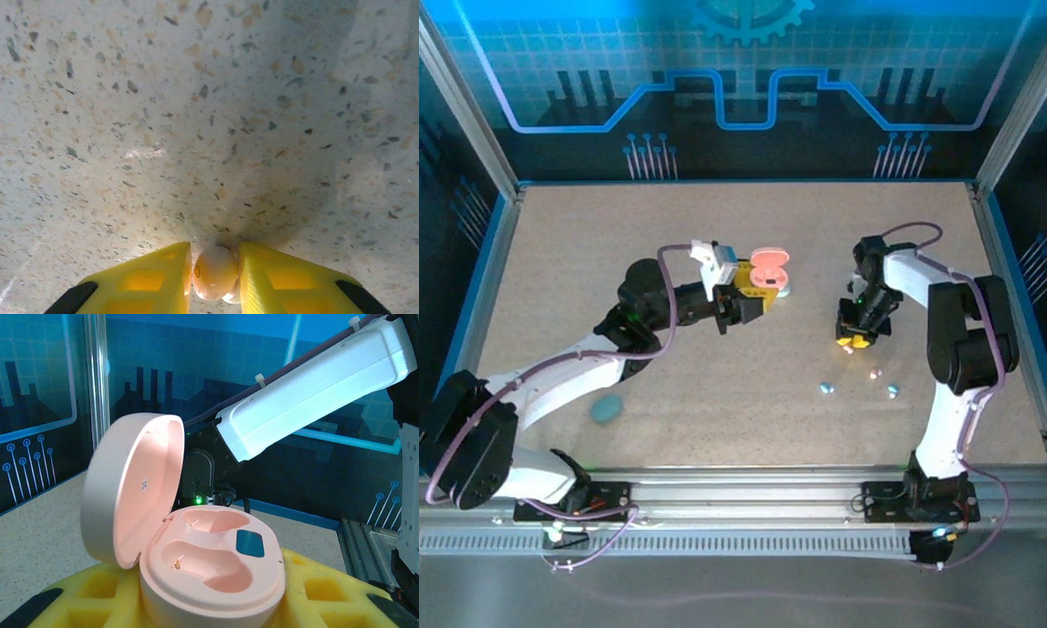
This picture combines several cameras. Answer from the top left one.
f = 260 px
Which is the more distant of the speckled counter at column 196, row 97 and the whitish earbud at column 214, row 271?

whitish earbud

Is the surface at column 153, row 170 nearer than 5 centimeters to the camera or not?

no

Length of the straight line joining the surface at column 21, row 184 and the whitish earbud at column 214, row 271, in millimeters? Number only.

82

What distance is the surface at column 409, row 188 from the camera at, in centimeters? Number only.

6.5

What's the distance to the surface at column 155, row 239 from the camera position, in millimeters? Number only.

101

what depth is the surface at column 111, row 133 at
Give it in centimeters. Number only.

7.6

